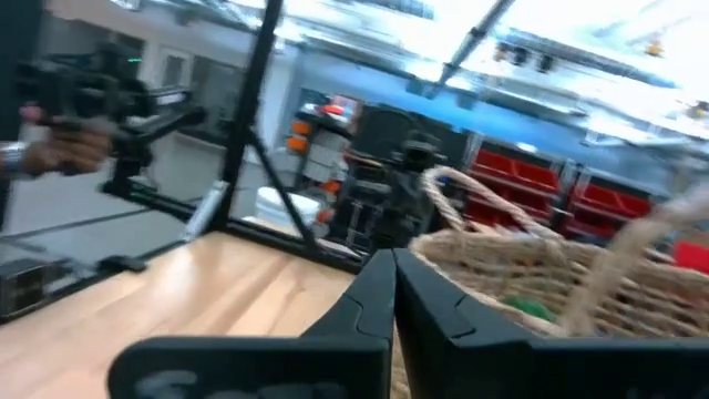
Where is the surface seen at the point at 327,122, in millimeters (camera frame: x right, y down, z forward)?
(-213, -585, 2657)

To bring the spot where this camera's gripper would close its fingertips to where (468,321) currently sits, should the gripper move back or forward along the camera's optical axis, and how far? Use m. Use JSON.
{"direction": "back", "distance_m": 0.047}

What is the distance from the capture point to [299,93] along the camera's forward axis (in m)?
4.733

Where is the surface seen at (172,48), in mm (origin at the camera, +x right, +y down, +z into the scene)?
(-2398, -2000, 4641)

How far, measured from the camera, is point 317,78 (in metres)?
4.759

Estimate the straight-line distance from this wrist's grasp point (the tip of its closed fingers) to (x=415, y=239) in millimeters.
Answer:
251

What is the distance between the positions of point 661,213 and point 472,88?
502.9 centimetres

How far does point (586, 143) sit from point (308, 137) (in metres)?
3.976

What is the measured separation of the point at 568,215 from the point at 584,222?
0.308m

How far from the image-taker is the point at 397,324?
0.092 meters

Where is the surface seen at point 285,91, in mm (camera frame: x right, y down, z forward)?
(-915, -1423, 4628)

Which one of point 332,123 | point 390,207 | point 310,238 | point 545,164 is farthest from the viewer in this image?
point 545,164

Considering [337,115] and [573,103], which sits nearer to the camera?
[337,115]

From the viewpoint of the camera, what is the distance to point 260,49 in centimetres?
71.3

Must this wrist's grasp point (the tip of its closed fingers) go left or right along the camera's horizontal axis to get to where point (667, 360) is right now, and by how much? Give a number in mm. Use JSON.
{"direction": "right", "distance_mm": 19}

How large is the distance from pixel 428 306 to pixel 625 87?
5.571 metres

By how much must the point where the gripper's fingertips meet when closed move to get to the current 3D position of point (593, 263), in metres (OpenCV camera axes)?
(0.245, 0.048, 0.274)

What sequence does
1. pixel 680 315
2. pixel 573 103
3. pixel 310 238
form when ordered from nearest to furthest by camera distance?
pixel 680 315 → pixel 310 238 → pixel 573 103

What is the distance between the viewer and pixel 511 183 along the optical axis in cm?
403.4

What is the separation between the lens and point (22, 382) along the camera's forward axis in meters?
0.291

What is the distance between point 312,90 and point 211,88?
1411 millimetres

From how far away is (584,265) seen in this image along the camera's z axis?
0.391m

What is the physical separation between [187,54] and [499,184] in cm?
428.4

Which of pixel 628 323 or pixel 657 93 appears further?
pixel 657 93

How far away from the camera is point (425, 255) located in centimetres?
37.4

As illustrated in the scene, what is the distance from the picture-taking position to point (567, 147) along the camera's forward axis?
4730 mm
